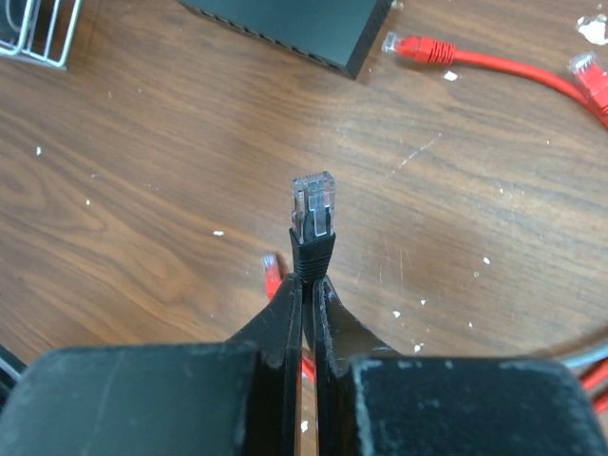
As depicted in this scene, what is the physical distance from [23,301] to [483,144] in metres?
0.46

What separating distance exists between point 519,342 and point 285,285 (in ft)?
0.58

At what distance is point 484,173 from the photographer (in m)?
0.23

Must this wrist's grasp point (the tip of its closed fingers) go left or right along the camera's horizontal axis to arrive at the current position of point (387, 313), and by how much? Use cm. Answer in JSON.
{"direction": "right", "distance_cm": 5.3}

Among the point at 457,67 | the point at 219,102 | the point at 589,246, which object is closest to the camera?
the point at 589,246

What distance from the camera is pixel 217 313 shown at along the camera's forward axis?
1.005ft

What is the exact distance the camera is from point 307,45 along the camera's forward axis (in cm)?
24.6

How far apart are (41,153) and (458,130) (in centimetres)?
39.5

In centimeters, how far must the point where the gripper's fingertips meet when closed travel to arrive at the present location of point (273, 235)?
14.1

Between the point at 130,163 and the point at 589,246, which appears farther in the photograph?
the point at 130,163

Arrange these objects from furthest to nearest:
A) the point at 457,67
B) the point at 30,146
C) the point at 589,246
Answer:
the point at 30,146
the point at 457,67
the point at 589,246

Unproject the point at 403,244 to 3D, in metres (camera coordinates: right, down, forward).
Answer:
(0.062, 0.007, 0.252)

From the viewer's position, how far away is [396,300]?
255 mm

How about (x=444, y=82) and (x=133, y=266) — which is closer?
(x=444, y=82)

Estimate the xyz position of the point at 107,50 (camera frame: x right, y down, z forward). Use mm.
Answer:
(-188, -169, 341)

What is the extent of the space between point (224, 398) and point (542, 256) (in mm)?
241

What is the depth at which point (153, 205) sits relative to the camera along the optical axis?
32.7cm

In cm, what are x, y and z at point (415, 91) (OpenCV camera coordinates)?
(6.9, -9.4, 24.7)

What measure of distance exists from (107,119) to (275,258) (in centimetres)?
21.4

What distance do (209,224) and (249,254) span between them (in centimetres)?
4.4

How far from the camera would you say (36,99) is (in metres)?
0.38

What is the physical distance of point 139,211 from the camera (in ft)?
1.09

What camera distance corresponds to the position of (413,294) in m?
0.25

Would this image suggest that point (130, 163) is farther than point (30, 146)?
No

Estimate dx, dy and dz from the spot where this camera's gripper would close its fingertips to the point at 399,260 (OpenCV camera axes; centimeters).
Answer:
(6.1, 0.0, 10.4)

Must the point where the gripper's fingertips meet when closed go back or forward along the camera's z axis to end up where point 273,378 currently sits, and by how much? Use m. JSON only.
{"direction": "back", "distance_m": 0.106}

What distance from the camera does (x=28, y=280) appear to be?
390mm
